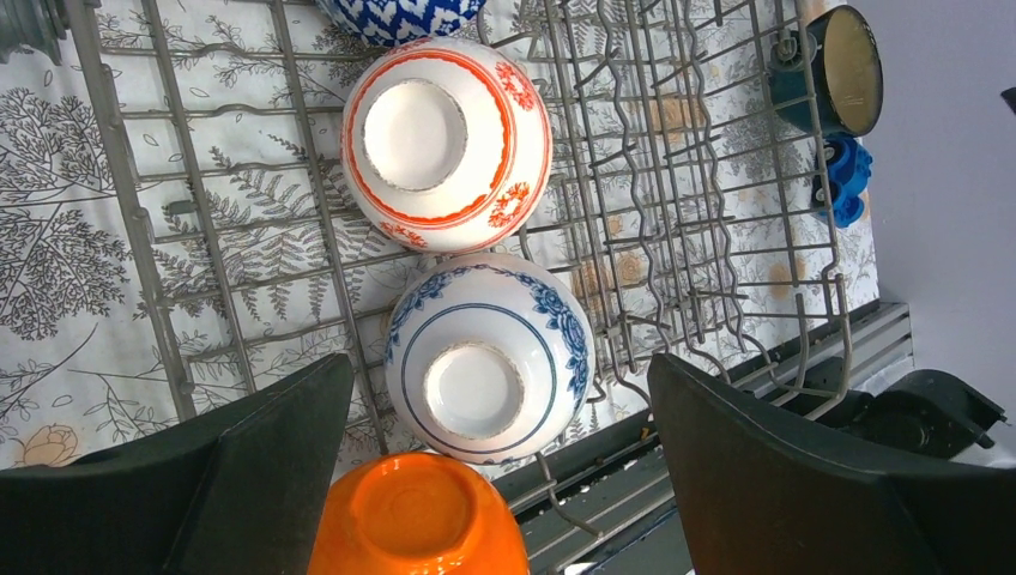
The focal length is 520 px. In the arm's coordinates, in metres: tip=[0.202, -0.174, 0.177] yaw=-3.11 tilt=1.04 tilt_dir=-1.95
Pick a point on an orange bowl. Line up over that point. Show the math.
Orange bowl: at (417, 518)
Going straight down, the gripper lands at: (339, 337)
Gap right in the picture ≈ 0.008 m
Gap up in the picture ≈ -0.072 m
Picture right, in the arm's axes = (cos(yaw), sin(yaw)) = (cos(-3.11), sin(-3.11)) = (-1.000, -0.032)
Picture up, in the arm's axes = (-sin(yaw), cos(yaw)) = (0.032, -1.000)
Move = gap right * picture right + gap up * picture up = 0.008 * (-1.000, -0.032) + (-0.072) * (0.032, -1.000) = (-0.010, 0.072) m
Goal = tip + move = (0.202, -0.174) + (-0.010, 0.072) = (0.192, -0.102) m
Length of the move = sqrt((-0.010)^2 + 0.072^2) = 0.073 m
Lined up before moving (within 0.02 m)? 0.073 >= 0.02, so no
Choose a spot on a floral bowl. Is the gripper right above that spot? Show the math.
Floral bowl: at (488, 362)
Going straight down, the gripper lands at: (339, 337)
Gap right in the picture ≈ 0.042 m
Gap up in the picture ≈ -0.009 m
Picture right, in the arm's axes = (cos(yaw), sin(yaw)) = (cos(-3.11), sin(-3.11)) = (-1.000, -0.032)
Picture up, in the arm's axes = (-sin(yaw), cos(yaw)) = (0.032, -1.000)
Move = gap right * picture right + gap up * picture up = 0.042 * (-1.000, -0.032) + (-0.009) * (0.032, -1.000) = (-0.042, 0.008) m
Goal = tip + move = (0.202, -0.174) + (-0.042, 0.008) = (0.160, -0.166) m
Length of the move = sqrt((-0.042)^2 + 0.008^2) = 0.043 m
Lined up (within 0.02 m)? 0.043 >= 0.02, so no
